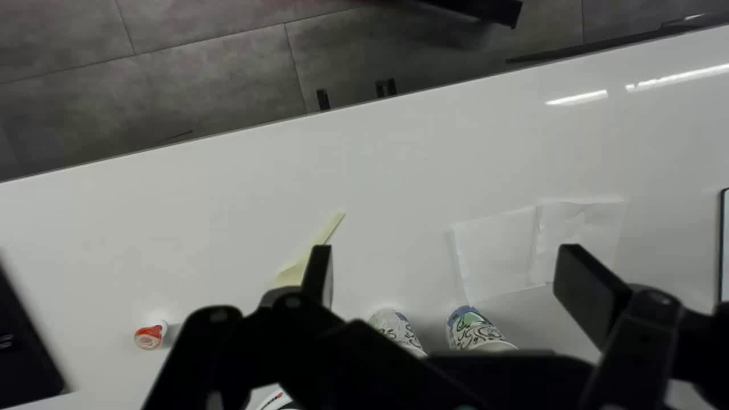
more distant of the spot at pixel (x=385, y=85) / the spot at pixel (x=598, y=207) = spot at pixel (x=385, y=85)
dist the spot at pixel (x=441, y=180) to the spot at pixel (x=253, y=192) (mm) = 241
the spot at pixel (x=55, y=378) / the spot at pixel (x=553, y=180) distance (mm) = 729
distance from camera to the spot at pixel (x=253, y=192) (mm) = 529
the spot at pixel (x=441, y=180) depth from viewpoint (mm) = 541
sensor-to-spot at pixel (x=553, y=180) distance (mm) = 551
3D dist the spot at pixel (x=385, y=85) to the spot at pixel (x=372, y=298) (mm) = 928
